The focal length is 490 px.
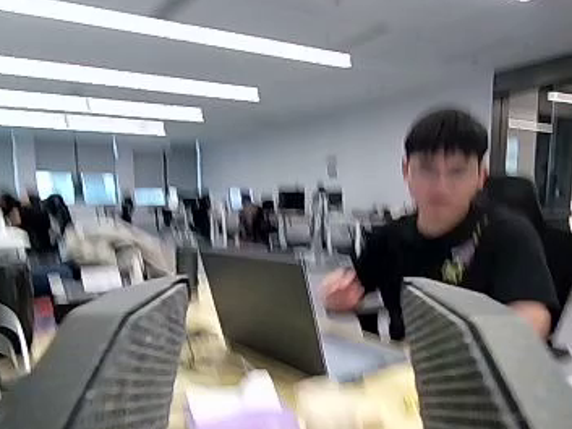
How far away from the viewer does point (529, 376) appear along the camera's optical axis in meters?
0.061

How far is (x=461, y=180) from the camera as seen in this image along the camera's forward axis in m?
1.057

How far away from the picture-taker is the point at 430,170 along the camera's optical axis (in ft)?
3.508

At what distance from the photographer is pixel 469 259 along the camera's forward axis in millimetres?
1092

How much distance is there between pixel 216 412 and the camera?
574mm

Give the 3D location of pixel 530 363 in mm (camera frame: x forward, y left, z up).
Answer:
(64, -33, -20)

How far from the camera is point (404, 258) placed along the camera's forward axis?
1205mm

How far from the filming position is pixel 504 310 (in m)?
0.076

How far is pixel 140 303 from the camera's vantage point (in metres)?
0.079

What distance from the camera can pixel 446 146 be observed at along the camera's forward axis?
3.434ft
